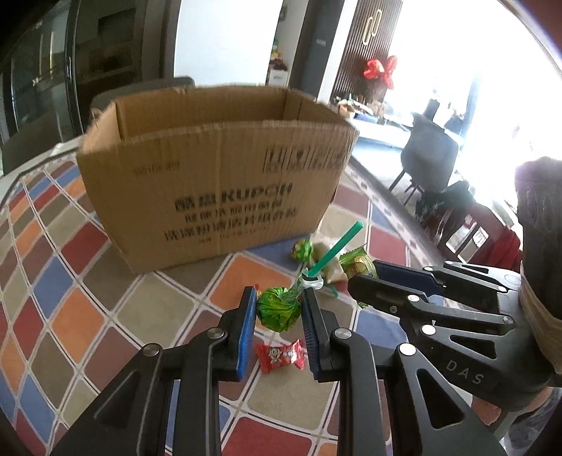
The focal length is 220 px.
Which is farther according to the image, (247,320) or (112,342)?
(112,342)

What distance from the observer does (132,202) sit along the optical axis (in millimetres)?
129

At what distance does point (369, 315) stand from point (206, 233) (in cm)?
19.4

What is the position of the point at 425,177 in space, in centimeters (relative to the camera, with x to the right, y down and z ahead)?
(93.3, -39.0, 109.9)

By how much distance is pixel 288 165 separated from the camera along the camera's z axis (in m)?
0.17

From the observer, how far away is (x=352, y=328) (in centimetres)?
20.5

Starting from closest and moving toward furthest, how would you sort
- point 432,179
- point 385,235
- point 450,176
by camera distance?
point 385,235, point 450,176, point 432,179

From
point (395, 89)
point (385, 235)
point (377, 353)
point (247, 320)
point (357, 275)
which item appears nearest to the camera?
point (377, 353)

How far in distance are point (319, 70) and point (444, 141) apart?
7.725ft

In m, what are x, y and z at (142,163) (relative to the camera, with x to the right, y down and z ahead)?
(-0.087, -0.048, 0.112)

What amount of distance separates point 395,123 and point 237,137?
3.29 meters

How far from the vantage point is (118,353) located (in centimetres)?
14.1

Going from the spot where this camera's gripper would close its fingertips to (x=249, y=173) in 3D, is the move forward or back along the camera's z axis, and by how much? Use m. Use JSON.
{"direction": "forward", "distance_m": 0.028}

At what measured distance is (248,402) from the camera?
0.474 feet

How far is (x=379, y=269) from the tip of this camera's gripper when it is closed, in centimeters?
7.9

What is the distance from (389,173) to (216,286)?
244.2 cm

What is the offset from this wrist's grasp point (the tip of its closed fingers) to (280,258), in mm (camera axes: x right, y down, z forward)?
(2, -12, 118)

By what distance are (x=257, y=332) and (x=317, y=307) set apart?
0.11 meters

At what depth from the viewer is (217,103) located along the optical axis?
221mm

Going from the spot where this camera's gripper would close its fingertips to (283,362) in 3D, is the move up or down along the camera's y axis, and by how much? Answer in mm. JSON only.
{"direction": "down", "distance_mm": 69}

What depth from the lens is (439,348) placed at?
0.211 ft

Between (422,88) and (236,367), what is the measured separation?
3.80 meters

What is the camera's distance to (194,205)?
0.525 feet

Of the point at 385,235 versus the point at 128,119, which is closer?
the point at 128,119

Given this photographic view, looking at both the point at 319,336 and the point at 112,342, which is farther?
the point at 112,342

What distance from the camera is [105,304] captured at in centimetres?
16.7

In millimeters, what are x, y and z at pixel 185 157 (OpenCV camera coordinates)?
(-60, -53, 124)
